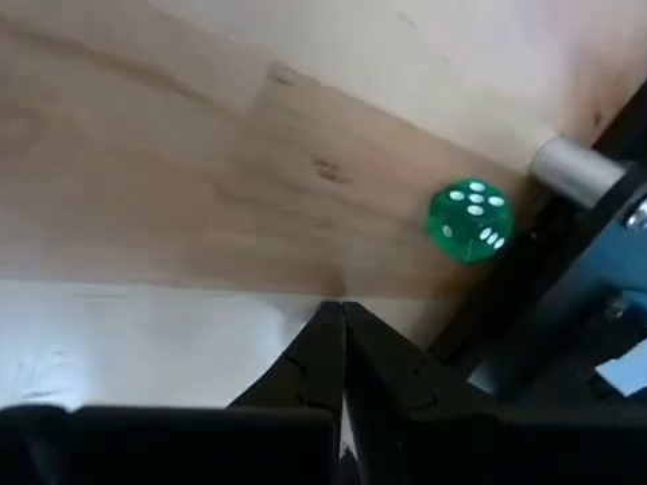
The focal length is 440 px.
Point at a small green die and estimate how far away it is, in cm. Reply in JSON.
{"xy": [471, 220], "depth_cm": 10.1}
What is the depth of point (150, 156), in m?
0.066
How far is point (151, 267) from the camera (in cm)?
7.8
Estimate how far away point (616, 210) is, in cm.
9.6
